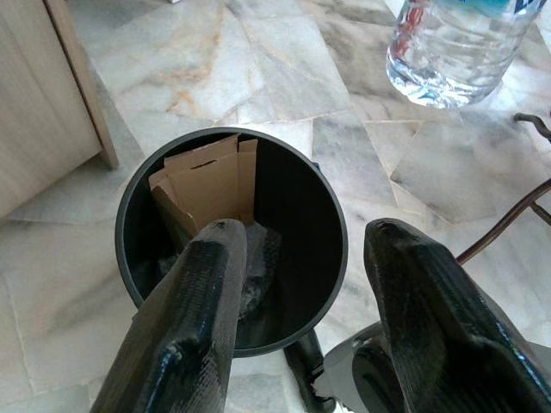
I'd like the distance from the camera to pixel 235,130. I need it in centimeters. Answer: Pixel 235,130 sits 46.4 cm from the camera.
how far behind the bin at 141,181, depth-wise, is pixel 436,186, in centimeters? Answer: The camera's distance to pixel 436,186 is greater than its distance to the bin at 141,181 by 50.1 cm.
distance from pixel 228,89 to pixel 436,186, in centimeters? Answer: Pixel 228,89 and pixel 436,186 are 59.2 cm apart.
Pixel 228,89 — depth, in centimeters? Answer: The depth at pixel 228,89 is 84.0 cm.
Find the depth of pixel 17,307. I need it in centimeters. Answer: The depth of pixel 17,307 is 57.6 cm.
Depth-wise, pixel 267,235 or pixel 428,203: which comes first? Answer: Comparing pixel 267,235 with pixel 428,203, the nearer to the camera is pixel 267,235.
